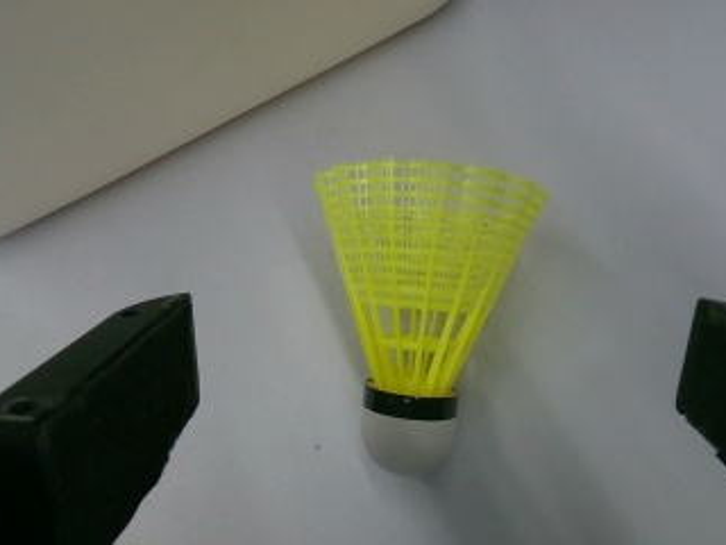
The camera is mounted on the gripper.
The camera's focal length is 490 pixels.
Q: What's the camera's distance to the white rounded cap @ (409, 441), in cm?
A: 13 cm
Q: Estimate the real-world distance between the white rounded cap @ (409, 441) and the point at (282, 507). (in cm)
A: 5 cm
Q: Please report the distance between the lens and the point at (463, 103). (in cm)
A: 19 cm
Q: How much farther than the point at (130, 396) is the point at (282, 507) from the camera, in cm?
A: 8 cm
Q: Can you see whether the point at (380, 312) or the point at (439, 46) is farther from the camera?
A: The point at (439, 46)
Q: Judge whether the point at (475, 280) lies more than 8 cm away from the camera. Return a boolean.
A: True
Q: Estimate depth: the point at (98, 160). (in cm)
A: 18 cm
